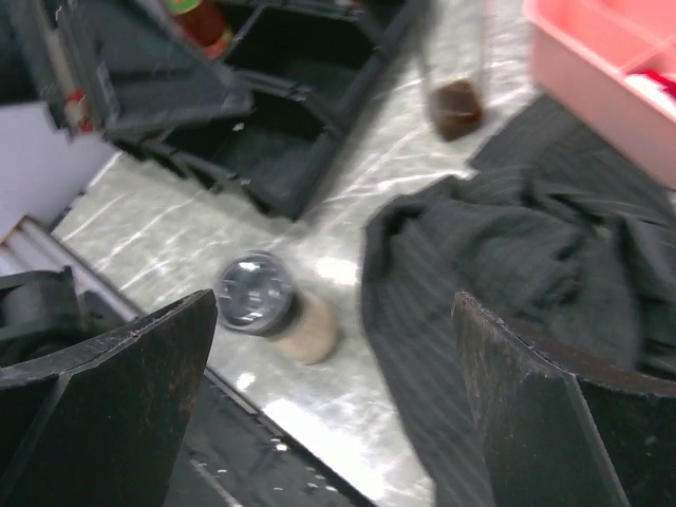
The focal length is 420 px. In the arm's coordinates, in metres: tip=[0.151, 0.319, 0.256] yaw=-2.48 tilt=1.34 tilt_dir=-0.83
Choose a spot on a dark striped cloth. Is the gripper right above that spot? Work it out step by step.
Dark striped cloth: pixel (560, 237)
Spot straight below the gripper: (416, 383)
Error right in the picture ≈ 0.122 m
Error up in the picture ≈ 0.106 m
Picture right, in the arm's axes = (cos(yaw), sin(yaw)) = (cos(-2.48), sin(-2.48)) = (-0.789, -0.614)
Picture up, in the arm's axes = (-sin(yaw), cos(yaw)) = (0.614, -0.789)
Move = error right × picture right + error up × picture up = 0.122 × (-0.789, -0.614) + 0.106 × (0.614, -0.789) = (-0.031, -0.159) m
Target = tip + move = (0.151, 0.319) + (-0.031, -0.159) = (0.120, 0.160) m
Distance to move = √((-0.031)² + (-0.159)²) = 0.162 m
Lined up (within 0.02 m)? 0.162 ≥ 0.02, so no
